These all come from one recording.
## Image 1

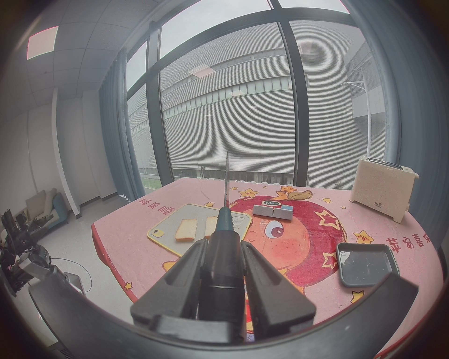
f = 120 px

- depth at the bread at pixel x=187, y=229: 30.1 centimetres
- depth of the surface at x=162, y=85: 109.0 centimetres
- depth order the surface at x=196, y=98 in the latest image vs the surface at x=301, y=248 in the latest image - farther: The surface at x=196, y=98 in the latest image
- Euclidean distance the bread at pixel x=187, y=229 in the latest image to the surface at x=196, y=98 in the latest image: 111.5 centimetres
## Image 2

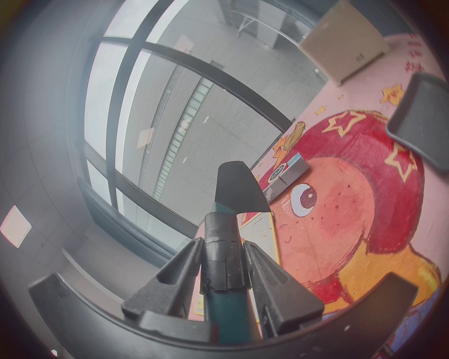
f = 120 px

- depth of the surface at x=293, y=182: 21.9 centimetres
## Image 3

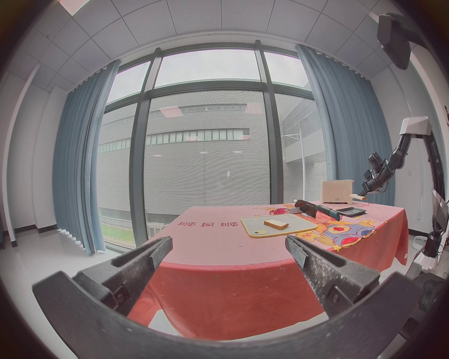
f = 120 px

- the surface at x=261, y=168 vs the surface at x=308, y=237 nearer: The surface at x=308, y=237
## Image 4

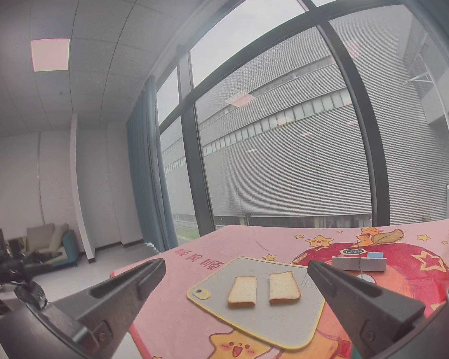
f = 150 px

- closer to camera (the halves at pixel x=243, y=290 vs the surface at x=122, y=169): The halves at pixel x=243, y=290
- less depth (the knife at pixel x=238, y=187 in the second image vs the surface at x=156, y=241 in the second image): The knife at pixel x=238, y=187 in the second image
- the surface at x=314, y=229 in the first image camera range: 25.8 centimetres
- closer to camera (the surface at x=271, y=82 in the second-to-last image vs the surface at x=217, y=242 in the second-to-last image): The surface at x=217, y=242 in the second-to-last image
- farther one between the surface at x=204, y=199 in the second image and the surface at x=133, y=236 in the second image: The surface at x=133, y=236 in the second image
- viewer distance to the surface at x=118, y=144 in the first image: 141.5 centimetres
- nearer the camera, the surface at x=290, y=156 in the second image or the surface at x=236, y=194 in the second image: The surface at x=236, y=194 in the second image
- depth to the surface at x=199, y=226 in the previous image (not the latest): 44.3 centimetres
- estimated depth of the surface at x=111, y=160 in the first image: 182.4 centimetres
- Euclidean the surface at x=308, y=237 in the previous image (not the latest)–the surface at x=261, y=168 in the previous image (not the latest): 94.8 centimetres
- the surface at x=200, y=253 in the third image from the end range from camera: 7.2 centimetres
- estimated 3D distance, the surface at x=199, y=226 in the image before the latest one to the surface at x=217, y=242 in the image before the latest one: 15.0 centimetres
